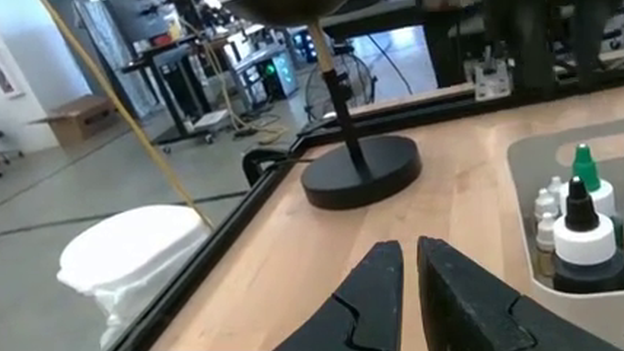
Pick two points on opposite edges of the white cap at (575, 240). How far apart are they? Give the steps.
Actual size ≈ 2.6 cm
Edges: (554, 242), (612, 238)
Size in pixels = √((612 − 554)² + (242 − 238)²) = 58 px
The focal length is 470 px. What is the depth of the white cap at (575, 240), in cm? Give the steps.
Depth = focal length × actual size / size in pixels = 470 × 2.6 / 58 = 21.1 cm
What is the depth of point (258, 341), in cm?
38.7
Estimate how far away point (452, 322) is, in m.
0.079
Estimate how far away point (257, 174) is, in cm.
75.3
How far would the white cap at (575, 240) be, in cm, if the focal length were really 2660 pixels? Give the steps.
Depth = focal length × actual size / size in pixels = 2660 × 2.6 / 58 = 119.2 cm
